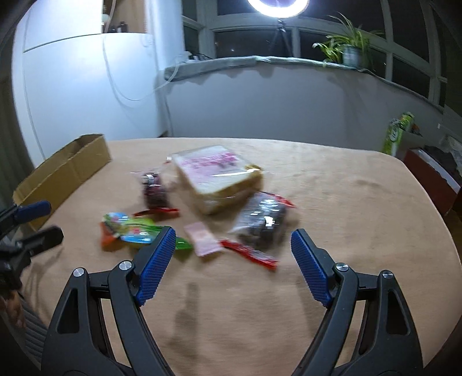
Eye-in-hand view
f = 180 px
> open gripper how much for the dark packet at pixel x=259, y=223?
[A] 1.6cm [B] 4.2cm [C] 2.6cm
B
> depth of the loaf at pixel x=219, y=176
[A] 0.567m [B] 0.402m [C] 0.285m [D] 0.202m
D
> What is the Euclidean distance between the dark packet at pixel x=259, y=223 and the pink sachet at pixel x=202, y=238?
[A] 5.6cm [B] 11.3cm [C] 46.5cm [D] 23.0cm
A
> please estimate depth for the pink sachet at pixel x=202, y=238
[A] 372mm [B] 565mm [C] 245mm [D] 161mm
D
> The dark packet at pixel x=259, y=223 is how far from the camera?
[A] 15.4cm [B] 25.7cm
A
